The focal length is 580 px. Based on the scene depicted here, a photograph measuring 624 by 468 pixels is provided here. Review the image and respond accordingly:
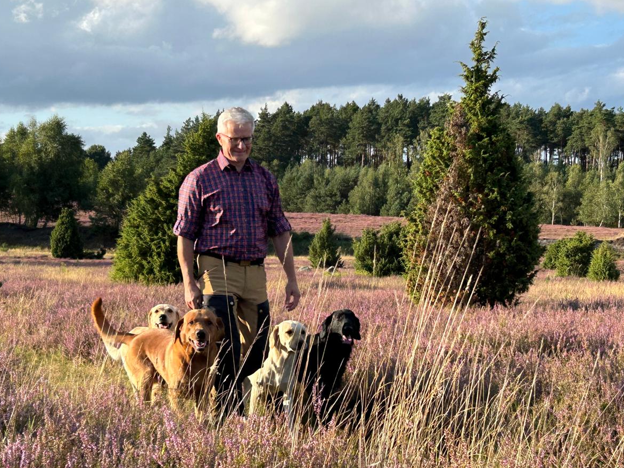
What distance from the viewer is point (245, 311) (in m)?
4.09

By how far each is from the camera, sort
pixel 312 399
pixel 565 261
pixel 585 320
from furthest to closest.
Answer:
1. pixel 565 261
2. pixel 585 320
3. pixel 312 399

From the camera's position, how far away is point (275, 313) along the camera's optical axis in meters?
5.03

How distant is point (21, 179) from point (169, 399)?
5440 cm

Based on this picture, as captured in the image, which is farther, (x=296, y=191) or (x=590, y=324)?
(x=296, y=191)

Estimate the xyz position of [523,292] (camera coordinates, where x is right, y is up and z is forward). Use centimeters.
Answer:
(330, -92, 913)

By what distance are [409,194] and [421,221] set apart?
54420mm

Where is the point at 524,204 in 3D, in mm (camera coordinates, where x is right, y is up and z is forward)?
(3251, 445, 8991)

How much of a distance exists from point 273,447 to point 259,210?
188 centimetres

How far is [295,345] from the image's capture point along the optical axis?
4.01 metres

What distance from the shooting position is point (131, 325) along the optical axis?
740 centimetres

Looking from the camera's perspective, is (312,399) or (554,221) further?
(554,221)

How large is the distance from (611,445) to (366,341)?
8.37 ft

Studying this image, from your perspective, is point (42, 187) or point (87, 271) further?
point (42, 187)

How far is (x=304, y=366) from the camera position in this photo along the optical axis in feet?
14.1

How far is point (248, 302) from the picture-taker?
4.09 m

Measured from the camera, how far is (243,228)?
3.94 meters

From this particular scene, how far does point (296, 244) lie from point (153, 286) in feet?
95.1

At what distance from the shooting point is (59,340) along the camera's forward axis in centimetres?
668

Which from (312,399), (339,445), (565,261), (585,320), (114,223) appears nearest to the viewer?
(339,445)

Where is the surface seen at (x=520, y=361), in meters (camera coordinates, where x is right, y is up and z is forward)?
(1.95, -1.20, 5.43)

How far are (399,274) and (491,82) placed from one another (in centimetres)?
1224

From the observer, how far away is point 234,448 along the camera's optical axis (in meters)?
2.48
